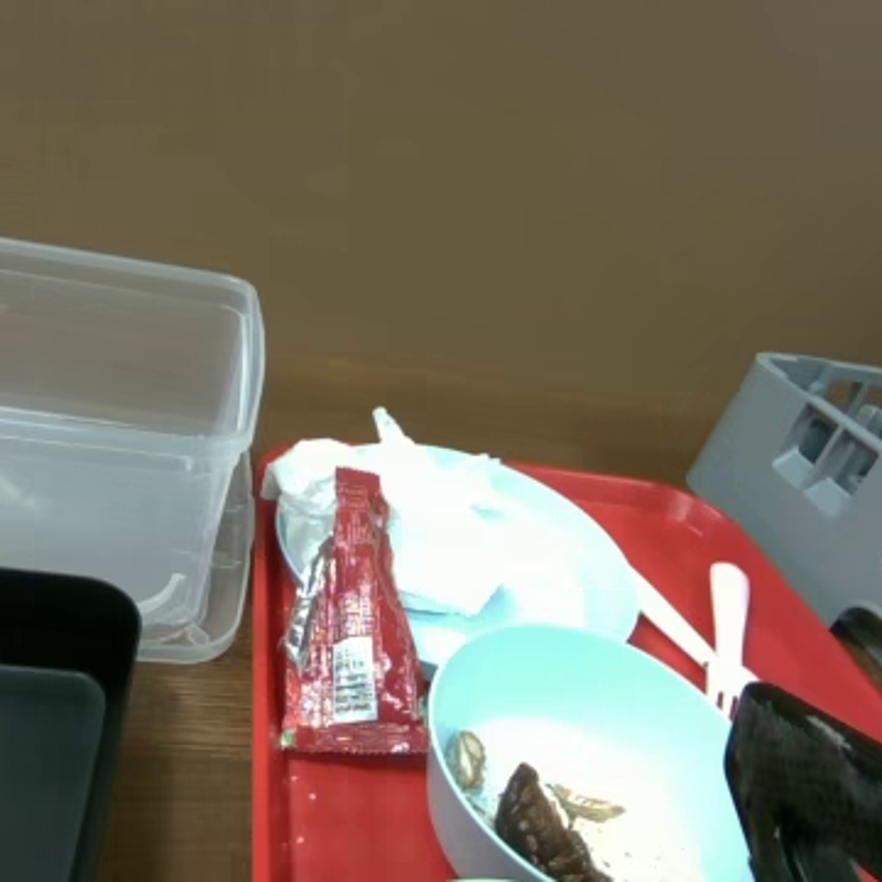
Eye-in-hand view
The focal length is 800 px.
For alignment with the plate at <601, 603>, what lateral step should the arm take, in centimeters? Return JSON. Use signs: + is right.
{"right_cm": 12.7}

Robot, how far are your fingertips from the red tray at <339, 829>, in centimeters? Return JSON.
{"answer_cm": 20.5}

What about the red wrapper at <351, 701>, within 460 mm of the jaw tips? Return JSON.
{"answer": true}

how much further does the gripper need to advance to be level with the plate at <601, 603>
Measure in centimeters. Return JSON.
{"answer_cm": 25.4}

